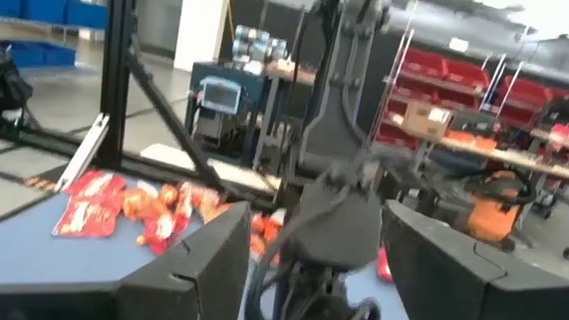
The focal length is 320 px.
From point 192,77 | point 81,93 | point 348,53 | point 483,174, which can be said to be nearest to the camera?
point 348,53

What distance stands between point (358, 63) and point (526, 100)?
487.1cm

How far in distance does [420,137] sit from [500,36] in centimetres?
255.5

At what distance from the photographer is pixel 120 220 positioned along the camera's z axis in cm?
48.2

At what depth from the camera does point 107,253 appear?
41.3cm

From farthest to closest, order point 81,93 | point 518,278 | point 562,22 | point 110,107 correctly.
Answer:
point 562,22
point 81,93
point 110,107
point 518,278

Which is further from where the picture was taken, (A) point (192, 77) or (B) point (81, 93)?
(B) point (81, 93)

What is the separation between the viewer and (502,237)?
273.7cm

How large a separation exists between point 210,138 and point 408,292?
2.726m

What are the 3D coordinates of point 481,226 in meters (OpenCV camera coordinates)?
(1.680, 0.568, 2.717)

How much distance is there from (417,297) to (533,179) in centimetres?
362.8

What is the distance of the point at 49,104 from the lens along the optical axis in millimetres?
2922

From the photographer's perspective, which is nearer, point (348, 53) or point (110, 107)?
point (348, 53)

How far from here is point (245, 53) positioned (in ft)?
8.636

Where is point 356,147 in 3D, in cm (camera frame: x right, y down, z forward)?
(7.2, -1.3, 32.4)

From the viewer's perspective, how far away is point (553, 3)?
3.913 meters

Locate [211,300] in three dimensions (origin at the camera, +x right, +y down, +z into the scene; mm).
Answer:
(-15, 29, 66)

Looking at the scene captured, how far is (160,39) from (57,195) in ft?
16.569

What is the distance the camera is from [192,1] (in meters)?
4.644

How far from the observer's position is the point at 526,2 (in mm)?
3985

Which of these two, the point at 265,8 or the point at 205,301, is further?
the point at 265,8

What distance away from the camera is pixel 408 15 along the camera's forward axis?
4.375 metres

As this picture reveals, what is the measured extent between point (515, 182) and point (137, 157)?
10.472 ft
